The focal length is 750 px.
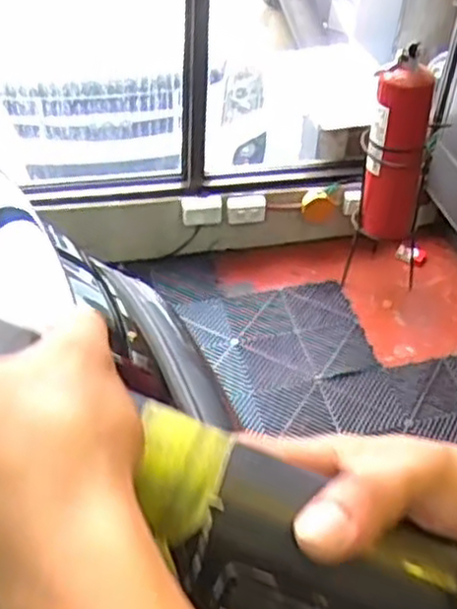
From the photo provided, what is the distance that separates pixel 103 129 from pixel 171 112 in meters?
0.286

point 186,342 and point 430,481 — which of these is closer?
point 430,481

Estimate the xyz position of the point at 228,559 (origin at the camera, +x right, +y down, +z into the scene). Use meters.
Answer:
(0.000, 0.092, 0.278)

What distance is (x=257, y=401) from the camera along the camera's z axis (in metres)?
1.943

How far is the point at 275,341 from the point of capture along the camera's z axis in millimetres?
2067

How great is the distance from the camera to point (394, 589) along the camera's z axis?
27.8 cm

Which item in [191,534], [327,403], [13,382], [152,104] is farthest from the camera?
[152,104]

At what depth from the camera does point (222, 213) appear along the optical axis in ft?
7.117

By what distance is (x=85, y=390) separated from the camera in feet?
0.820

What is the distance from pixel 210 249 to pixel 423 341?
2.274 ft

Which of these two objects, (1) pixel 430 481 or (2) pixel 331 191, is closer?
(1) pixel 430 481

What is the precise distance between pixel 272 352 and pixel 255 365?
0.060 metres

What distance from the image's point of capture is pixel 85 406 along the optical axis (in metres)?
0.246

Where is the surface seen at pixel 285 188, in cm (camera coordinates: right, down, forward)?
(16.4, -33.5, 214.9)

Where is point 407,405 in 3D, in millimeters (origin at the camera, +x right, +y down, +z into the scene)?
(466, 262, 1972)

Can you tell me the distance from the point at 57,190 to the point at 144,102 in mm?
641

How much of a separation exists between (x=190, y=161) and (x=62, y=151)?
860 millimetres

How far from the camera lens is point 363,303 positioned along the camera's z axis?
6.826 ft

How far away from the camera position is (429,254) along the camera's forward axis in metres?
2.227

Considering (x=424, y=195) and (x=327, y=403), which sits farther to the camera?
(x=424, y=195)

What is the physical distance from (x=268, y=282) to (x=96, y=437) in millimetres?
2004

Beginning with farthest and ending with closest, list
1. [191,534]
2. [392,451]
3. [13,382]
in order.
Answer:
[392,451], [191,534], [13,382]

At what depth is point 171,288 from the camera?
217.6cm
